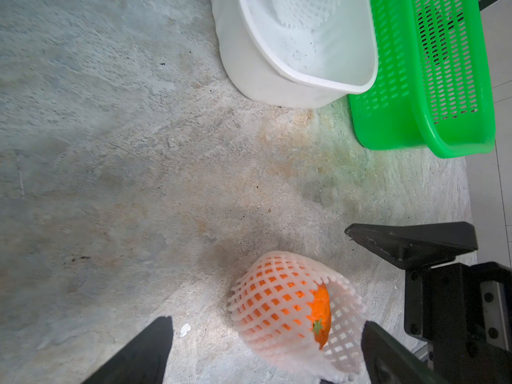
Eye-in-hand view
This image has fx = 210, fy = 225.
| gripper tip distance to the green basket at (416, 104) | 21.9 centimetres |
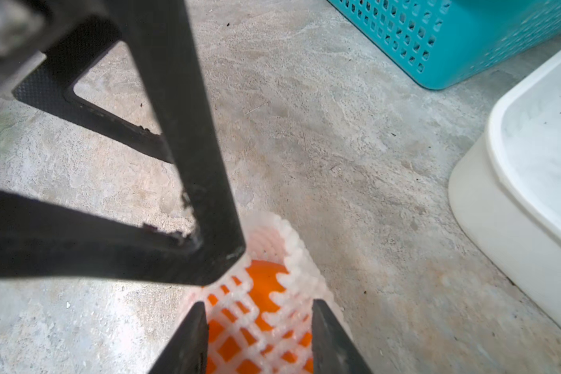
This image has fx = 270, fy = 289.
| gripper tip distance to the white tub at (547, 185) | 23.2 centimetres |
